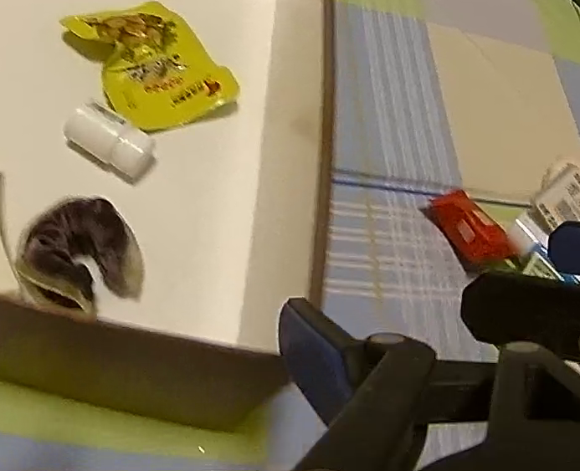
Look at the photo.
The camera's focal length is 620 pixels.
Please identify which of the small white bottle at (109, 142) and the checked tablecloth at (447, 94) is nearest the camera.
The closer one is the small white bottle.
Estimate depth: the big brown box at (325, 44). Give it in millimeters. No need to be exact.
Maybe 276 millimeters.
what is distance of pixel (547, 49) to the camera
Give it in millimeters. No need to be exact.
547 millimeters or so.
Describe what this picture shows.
A black gripper is over a checked cloth beside an open box holding a yellow packet, a small white bottle and a dark curled fabric-like item, with a red packet and other small items outside the box.
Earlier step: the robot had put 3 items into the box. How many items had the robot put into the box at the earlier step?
The robot had put 3 items into the box.
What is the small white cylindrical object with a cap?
It looks like a small white plastic bottle.
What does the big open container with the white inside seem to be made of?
Probably cardboard
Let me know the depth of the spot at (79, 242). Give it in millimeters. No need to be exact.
About 284 millimeters.
